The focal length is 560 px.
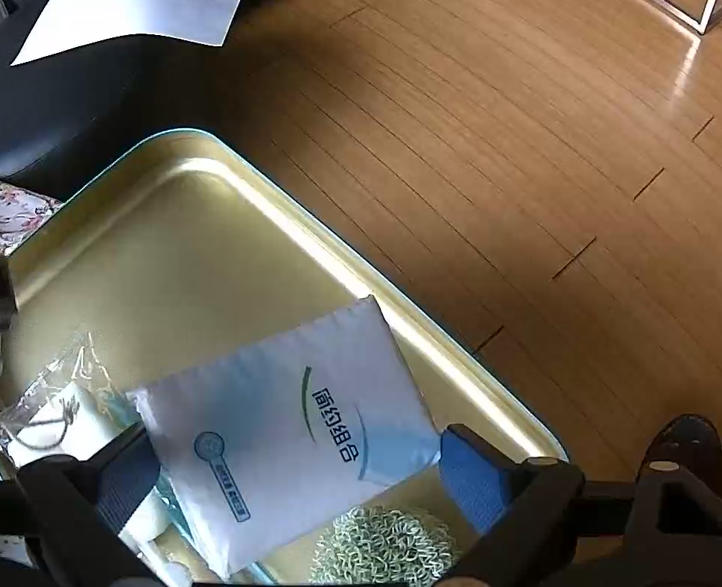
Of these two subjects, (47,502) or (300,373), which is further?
(300,373)

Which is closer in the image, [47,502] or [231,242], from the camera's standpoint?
[47,502]

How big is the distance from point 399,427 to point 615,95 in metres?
0.807

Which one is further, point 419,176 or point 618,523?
point 419,176

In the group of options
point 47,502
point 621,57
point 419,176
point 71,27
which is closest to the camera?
point 47,502

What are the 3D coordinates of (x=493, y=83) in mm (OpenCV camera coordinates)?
(206, -315, 786)

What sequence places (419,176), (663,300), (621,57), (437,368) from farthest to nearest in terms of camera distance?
(621,57) → (419,176) → (663,300) → (437,368)

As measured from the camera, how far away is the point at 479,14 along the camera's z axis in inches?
33.66

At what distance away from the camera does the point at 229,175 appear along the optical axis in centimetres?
29.9

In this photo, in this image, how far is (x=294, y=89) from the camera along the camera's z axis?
2.660 feet

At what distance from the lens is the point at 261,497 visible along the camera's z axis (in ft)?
0.402

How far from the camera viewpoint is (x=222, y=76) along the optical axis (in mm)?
836

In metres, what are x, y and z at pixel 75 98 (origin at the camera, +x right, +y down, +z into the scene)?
(-0.276, -0.194, 0.471)

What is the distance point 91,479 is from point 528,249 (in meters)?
0.638

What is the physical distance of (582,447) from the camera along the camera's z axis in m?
0.565

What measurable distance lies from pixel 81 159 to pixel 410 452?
478 millimetres

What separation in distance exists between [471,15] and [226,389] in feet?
2.985

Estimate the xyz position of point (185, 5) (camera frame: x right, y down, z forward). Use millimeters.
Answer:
(-192, -330, 550)

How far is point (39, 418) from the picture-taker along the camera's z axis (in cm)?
22.2

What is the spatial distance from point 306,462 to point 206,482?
0.080ft

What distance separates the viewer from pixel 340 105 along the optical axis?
0.790 m

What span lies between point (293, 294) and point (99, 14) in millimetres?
483

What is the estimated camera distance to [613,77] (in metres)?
0.776
